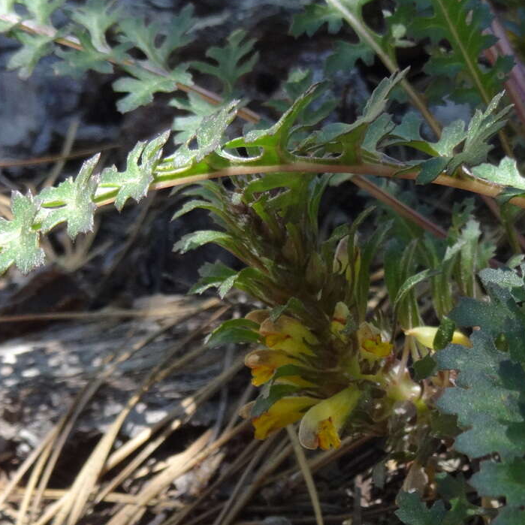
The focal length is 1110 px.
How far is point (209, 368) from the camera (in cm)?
32.9
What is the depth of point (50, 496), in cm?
32.0
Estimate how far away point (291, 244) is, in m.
0.239
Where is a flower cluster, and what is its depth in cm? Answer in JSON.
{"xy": [324, 375], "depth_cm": 25.0}
